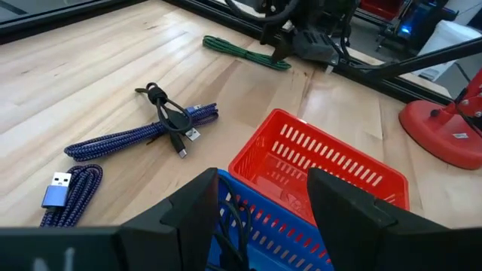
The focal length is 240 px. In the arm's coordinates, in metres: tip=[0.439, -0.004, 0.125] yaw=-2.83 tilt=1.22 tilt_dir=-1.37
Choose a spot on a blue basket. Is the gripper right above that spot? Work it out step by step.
Blue basket: at (285, 244)
Where the gripper would land: below the image
Gap right in the image ≈ 0.053 m
Gap up in the image ≈ 0.023 m
Image right, in the arm's axes = (cos(yaw), sin(yaw)) = (cos(-2.83), sin(-2.83)) = (-0.952, -0.307)
Image up, in the arm's axes = (-sin(yaw), cos(yaw)) = (0.307, -0.952)
Move = gap right · image right + gap up · image up = 0.053 · (-0.952, -0.307) + 0.023 · (0.307, -0.952) = (-0.043, -0.038) m
Target = tip + move = (0.439, -0.004) + (-0.043, -0.038) = (0.396, -0.042) m
Length of the move = √((-0.043)² + (-0.038)²) = 0.057 m
Lined up (within 0.02 m)? 0.057 ≥ 0.02, so no
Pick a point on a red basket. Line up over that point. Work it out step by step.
Red basket: at (288, 147)
Where the gripper would land: below the image
Gap right in the image ≈ 0.069 m
Gap up in the image ≈ 0.134 m
Image right, in the arm's axes = (cos(yaw), sin(yaw)) = (cos(-2.83), sin(-2.83)) = (-0.952, -0.307)
Image up, in the arm's axes = (-sin(yaw), cos(yaw)) = (0.307, -0.952)
Move = gap right · image right + gap up · image up = 0.069 · (-0.952, -0.307) + 0.134 · (0.307, -0.952) = (-0.025, -0.149) m
Target = tip + move = (0.439, -0.004) + (-0.025, -0.149) = (0.414, -0.153) m
Length of the move = √((-0.025)² + (-0.149)²) = 0.151 m
Lined up to begin with (within 0.02 m)? 0.151 ≥ 0.02, so no
